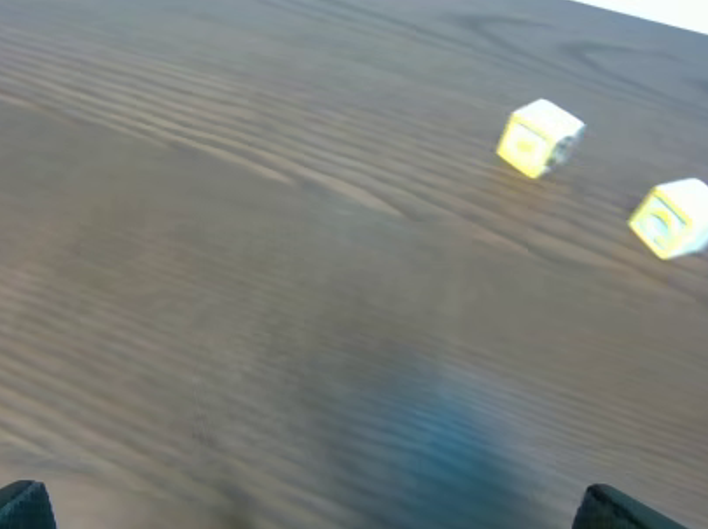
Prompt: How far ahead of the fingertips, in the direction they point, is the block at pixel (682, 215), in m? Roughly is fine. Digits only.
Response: 0.21

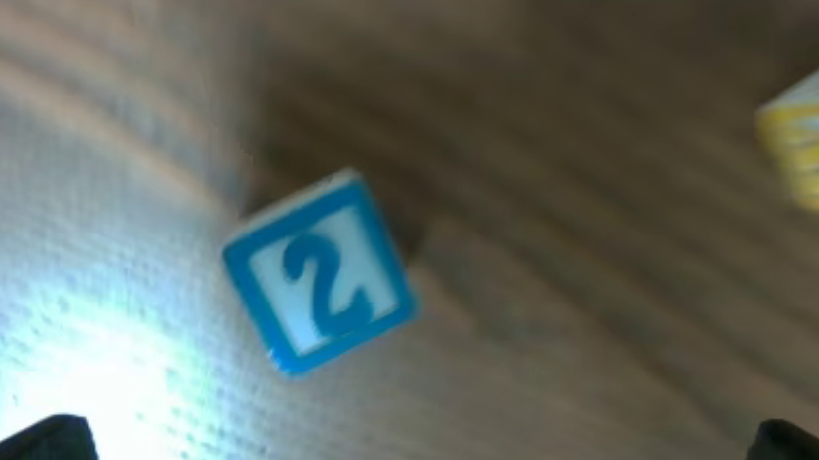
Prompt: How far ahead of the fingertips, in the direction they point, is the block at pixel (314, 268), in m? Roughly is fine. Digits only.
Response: 0.05

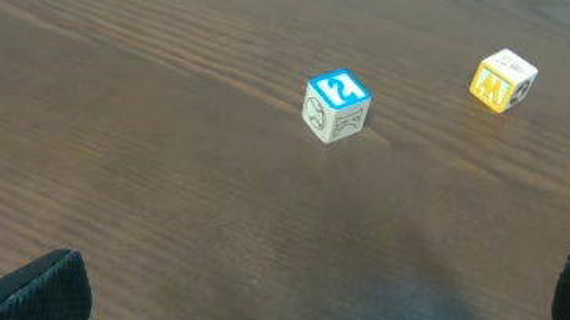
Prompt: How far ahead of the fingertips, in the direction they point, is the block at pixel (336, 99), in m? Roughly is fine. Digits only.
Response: 0.20

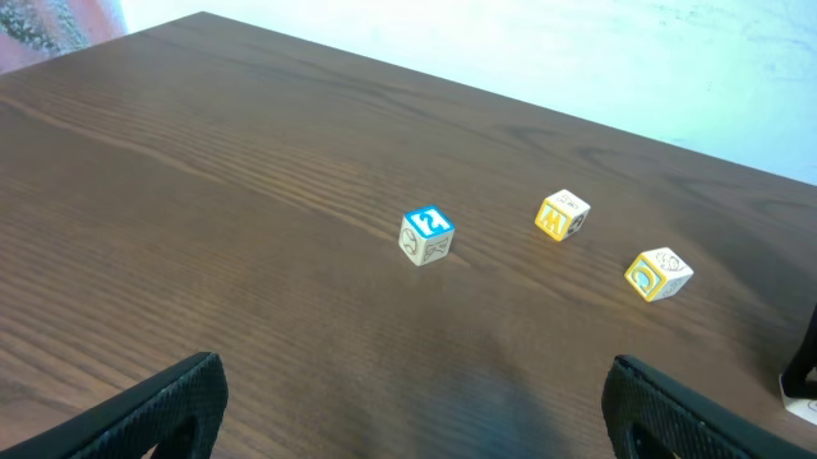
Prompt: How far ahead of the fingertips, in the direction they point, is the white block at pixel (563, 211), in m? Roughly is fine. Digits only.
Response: 0.25

